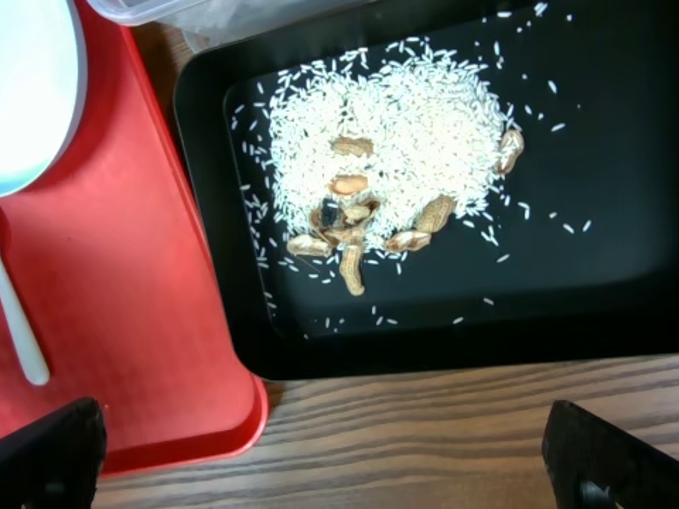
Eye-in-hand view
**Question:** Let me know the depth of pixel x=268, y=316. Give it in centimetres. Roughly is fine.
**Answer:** 30 cm

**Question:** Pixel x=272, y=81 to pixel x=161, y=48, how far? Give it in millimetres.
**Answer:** 76 mm

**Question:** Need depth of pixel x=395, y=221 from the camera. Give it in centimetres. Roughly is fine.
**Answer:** 27 cm

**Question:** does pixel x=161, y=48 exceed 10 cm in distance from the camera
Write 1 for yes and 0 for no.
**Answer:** 1

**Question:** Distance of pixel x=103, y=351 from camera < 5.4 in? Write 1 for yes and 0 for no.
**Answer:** 0

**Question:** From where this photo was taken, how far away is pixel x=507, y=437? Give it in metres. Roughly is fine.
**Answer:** 0.29 m

